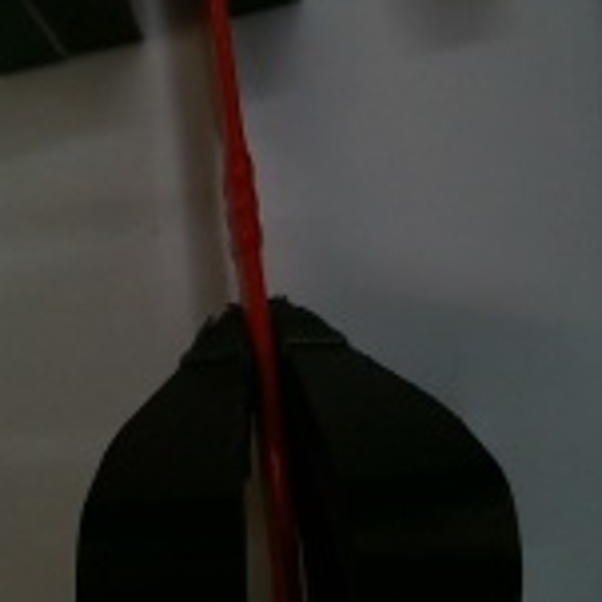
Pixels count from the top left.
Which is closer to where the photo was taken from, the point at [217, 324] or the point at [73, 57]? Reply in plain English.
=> The point at [217, 324] is closer to the camera.
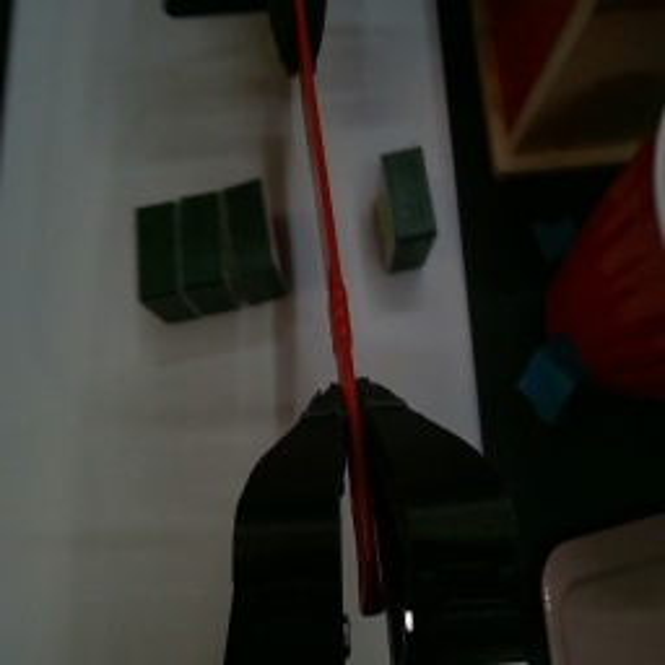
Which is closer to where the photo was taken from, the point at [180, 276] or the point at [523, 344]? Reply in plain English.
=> The point at [180, 276] is closer to the camera.
